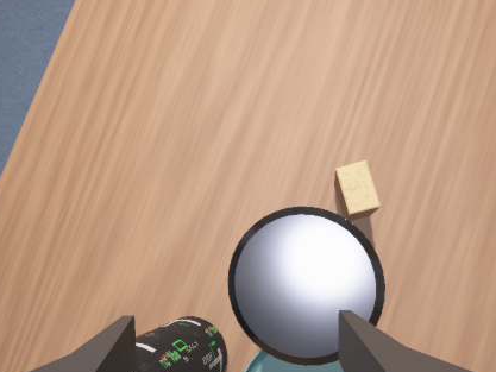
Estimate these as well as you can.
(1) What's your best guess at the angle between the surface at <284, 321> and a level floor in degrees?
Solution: 0
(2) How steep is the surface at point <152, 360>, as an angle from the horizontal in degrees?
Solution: 90
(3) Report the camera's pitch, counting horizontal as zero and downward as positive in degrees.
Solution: 76
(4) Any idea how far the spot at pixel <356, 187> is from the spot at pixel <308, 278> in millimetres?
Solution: 78
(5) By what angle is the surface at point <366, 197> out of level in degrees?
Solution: 0
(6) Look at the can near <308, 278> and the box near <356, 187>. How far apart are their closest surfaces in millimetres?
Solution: 8
